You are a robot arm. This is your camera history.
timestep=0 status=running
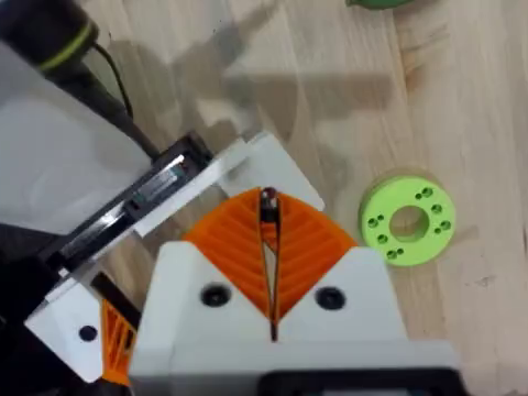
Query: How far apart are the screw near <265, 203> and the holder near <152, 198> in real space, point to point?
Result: Approx. 7.2 centimetres.
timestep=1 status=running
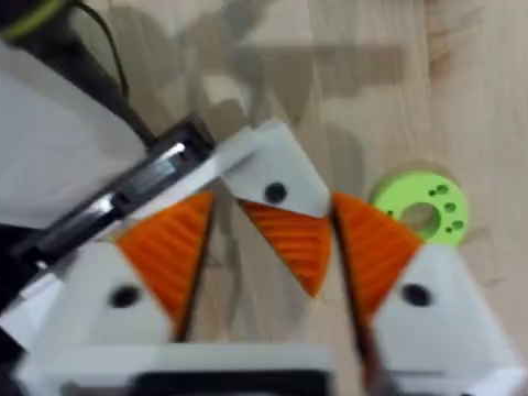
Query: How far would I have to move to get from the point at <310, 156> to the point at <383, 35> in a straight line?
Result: Approx. 12.3 centimetres.
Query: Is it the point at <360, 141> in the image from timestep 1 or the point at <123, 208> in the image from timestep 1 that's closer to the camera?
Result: The point at <123, 208> in the image from timestep 1.
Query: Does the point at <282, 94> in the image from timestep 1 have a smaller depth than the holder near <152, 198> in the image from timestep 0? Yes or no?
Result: No.
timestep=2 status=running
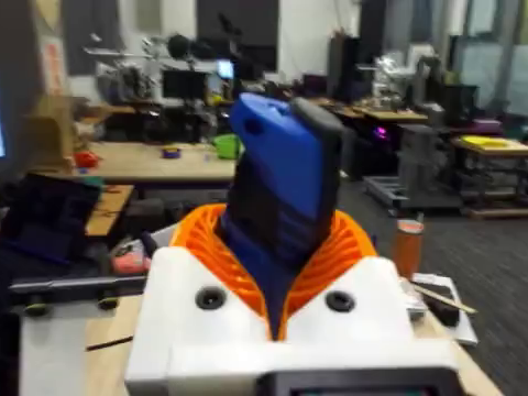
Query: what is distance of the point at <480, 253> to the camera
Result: Approx. 310.6 centimetres.
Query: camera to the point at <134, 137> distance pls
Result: Approx. 406.2 centimetres.
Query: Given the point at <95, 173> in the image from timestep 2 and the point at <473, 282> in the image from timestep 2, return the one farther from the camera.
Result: The point at <473, 282> in the image from timestep 2.
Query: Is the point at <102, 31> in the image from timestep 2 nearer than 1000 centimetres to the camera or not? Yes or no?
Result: Yes.
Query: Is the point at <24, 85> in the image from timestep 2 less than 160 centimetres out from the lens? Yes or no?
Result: No.
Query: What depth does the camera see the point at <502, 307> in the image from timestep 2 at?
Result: Approx. 242.7 centimetres.
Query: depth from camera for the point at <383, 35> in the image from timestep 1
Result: Approx. 34.9 centimetres.
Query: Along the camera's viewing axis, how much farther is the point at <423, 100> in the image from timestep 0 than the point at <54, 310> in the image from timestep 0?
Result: Approx. 16.6 centimetres.
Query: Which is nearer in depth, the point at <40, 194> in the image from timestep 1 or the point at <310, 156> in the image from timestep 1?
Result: The point at <40, 194> in the image from timestep 1.
